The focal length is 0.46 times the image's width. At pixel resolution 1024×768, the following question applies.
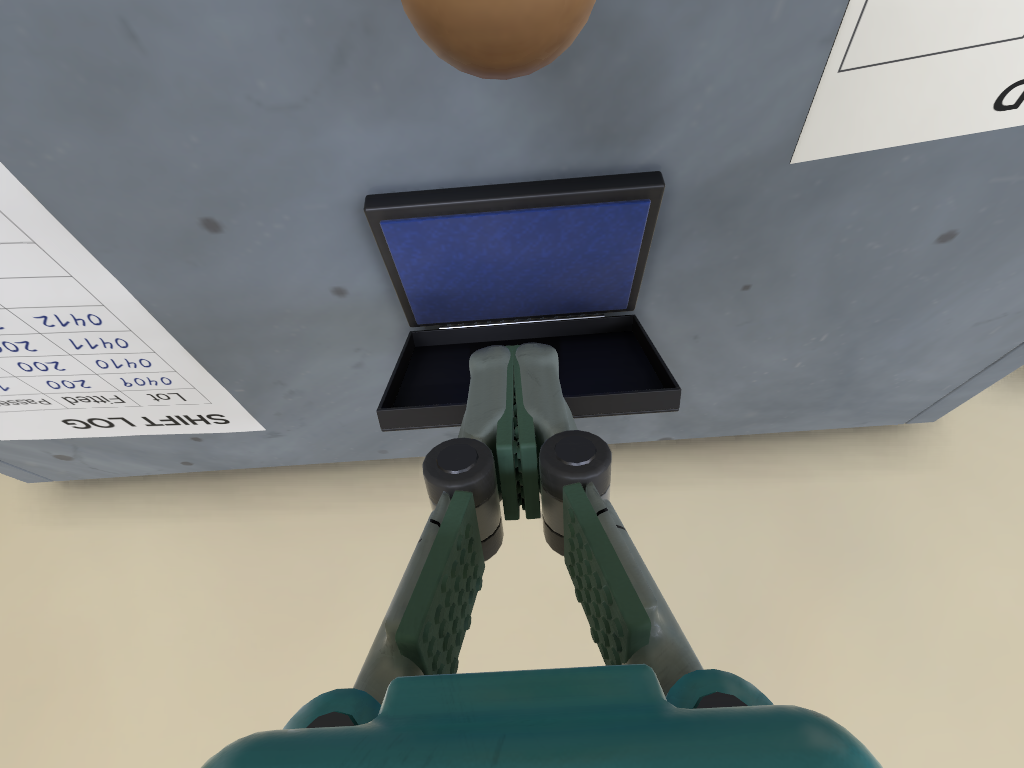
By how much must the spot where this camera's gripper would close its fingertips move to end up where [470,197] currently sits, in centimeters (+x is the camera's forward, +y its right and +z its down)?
(4.1, -1.6, -7.4)

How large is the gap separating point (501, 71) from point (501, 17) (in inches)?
0.41

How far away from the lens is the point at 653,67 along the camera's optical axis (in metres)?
0.149

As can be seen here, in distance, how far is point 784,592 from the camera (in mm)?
357

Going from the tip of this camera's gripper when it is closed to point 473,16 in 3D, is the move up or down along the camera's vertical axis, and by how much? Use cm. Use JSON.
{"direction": "up", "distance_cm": 5.7}

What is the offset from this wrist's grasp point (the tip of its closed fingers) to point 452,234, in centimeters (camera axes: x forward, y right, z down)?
(5.1, -2.4, -6.3)

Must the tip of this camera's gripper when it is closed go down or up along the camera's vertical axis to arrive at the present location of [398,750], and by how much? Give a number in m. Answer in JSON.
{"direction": "down", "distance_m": 0.030}

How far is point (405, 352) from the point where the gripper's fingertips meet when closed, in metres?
0.101

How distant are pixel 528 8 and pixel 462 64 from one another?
1.5 centimetres

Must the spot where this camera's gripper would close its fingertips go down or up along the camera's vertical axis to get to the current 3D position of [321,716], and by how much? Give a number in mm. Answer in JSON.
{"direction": "down", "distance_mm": 36}

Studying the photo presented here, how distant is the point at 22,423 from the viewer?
1.054 feet

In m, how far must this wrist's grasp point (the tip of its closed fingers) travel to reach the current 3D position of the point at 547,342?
0.104

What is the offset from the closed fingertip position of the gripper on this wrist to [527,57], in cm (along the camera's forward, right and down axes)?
(-6.2, 0.1, -5.6)

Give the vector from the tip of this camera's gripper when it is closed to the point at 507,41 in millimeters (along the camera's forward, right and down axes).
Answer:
(-65, -2, -56)

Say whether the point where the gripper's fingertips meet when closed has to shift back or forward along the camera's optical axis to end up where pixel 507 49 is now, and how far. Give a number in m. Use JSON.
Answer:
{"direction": "back", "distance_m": 0.064}

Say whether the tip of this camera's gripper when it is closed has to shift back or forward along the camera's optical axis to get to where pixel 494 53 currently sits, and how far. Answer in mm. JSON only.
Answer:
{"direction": "back", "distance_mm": 64}

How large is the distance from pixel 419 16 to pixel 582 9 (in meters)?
0.024

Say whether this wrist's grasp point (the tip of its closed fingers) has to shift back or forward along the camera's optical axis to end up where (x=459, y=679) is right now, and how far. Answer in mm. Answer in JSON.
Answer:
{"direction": "back", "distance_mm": 78}

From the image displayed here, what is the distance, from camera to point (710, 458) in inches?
16.17

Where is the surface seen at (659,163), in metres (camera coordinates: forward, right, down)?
(0.177, 0.053, -0.080)
